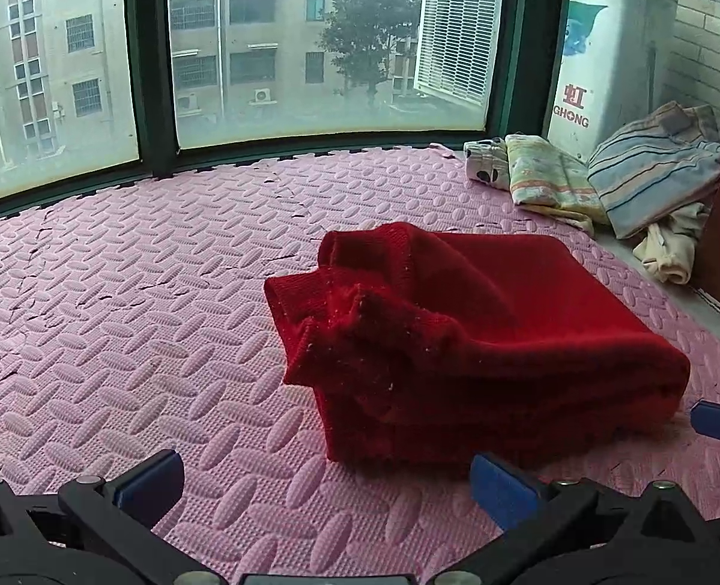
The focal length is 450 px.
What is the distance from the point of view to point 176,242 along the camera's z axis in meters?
0.41

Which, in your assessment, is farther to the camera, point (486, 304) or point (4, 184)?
point (4, 184)

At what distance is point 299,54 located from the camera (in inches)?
23.94

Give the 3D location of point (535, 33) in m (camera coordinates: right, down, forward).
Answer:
(0.324, -0.480, 0.674)

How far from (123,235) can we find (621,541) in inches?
18.91

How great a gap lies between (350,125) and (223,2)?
295 mm

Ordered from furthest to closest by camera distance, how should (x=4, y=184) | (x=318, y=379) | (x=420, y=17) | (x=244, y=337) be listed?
(x=420, y=17), (x=4, y=184), (x=244, y=337), (x=318, y=379)

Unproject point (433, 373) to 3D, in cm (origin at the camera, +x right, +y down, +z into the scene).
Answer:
(3.3, 3.5, 19.4)

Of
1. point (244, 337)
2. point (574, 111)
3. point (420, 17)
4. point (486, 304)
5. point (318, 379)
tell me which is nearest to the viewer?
point (318, 379)

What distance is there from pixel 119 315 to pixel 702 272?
0.60 metres

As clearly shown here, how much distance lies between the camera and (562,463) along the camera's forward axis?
22.8 centimetres

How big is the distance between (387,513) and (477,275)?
141 mm

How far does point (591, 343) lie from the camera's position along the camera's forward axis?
218 mm

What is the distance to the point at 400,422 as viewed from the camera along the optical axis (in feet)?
0.64

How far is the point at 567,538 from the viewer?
0.07 m

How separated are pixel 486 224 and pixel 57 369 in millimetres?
436

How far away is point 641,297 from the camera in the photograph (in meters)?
0.39

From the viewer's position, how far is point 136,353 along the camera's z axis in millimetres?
282

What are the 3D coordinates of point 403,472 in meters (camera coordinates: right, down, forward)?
(0.024, 0.094, 0.221)

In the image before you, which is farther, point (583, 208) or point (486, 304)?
point (583, 208)

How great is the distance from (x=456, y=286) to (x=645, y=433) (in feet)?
0.56

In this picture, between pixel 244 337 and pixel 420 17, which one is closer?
pixel 244 337

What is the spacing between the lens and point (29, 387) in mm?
244
